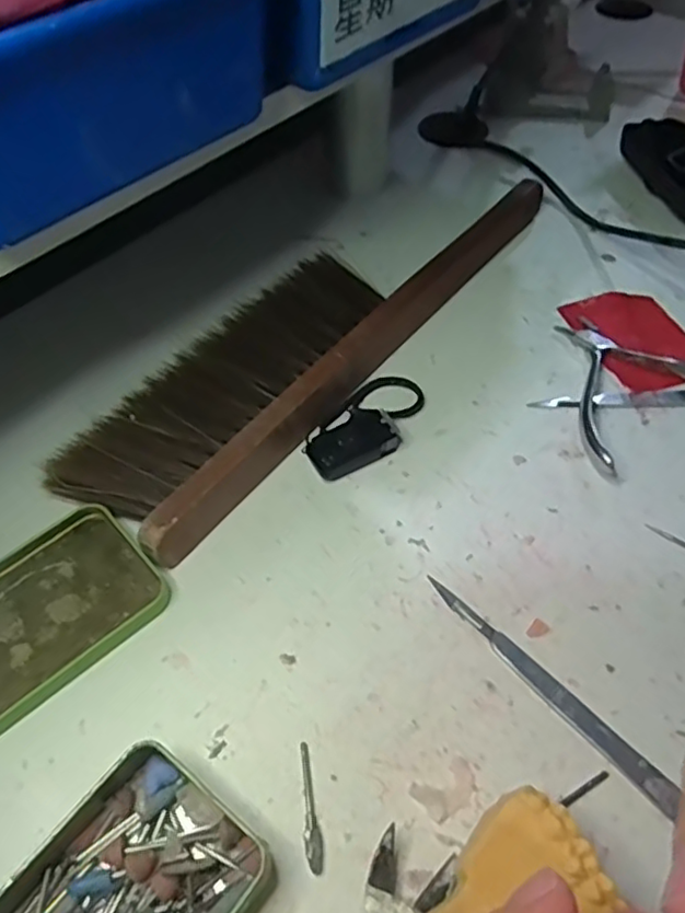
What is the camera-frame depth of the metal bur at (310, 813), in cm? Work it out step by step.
Opposite edges: (303, 741), (317, 876)
Physical span across the view ≈ 5.1 cm
Apparent span = √((317 − 303)² + (876 − 741)²) = 136 px
Focal length ≈ 670 px
Distance from the camera = focal length × physical span / apparent span = 670 × 5.1 / 136 = 25.1 cm
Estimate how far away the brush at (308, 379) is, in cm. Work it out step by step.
Opposite edges: (143, 548), (528, 178)
Physical span across the view ≈ 32.0 cm
Apparent span = √((528 − 143)² + (548 − 178)²) = 534 px
Distance from the camera = focal length × physical span / apparent span = 670 × 32.0 / 534 = 40.1 cm
